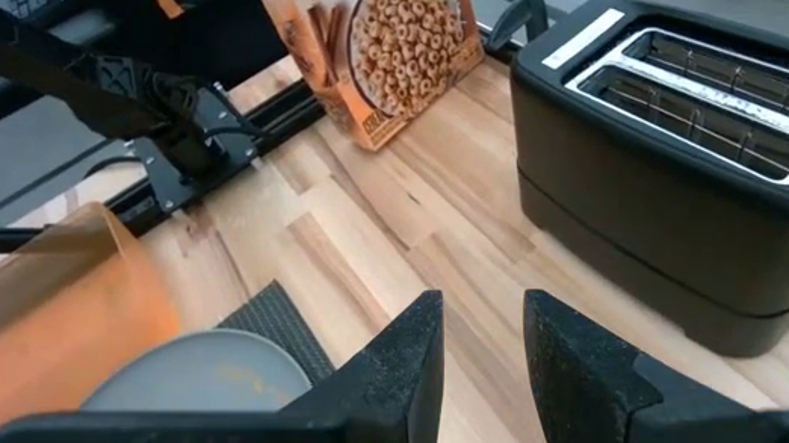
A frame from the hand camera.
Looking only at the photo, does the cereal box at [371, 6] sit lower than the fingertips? no
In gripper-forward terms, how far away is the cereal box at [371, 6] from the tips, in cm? approximately 43.4 centimeters
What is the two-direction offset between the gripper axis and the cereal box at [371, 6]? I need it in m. left by 0.081 meters, up by 0.087 meters
